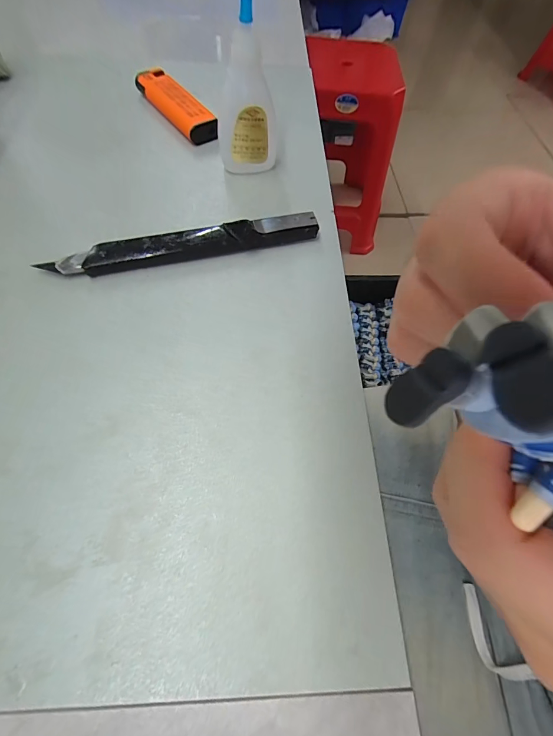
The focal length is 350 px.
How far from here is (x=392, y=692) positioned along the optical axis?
10.7 centimetres

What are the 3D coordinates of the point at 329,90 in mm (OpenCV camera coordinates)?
(127, -663, 824)

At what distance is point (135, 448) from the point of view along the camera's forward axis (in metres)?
0.138

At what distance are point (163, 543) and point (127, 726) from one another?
4.7 cm

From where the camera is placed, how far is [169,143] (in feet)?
0.774

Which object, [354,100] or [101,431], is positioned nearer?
[101,431]

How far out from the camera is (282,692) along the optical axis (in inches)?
4.15

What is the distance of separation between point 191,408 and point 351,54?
117.6 cm

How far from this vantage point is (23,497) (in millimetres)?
126

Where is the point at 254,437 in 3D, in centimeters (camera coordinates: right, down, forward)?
(-0.9, 2.9, 14.3)

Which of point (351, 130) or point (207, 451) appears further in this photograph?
point (351, 130)

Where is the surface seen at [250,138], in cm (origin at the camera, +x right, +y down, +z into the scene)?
(-1.5, -13.5, 20.3)

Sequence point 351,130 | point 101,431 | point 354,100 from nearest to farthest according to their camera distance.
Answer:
1. point 101,431
2. point 354,100
3. point 351,130

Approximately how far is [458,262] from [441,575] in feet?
0.878

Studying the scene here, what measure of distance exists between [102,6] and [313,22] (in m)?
0.955

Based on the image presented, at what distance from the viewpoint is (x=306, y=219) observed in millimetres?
190

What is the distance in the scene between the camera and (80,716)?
101mm

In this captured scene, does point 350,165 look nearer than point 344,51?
No

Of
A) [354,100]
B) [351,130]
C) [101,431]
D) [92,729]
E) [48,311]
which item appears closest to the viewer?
[92,729]

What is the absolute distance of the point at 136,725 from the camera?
0.100m

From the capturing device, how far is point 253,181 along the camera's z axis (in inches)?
8.66

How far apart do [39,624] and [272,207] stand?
22.8 centimetres

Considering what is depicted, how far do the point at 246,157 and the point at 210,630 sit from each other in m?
0.236
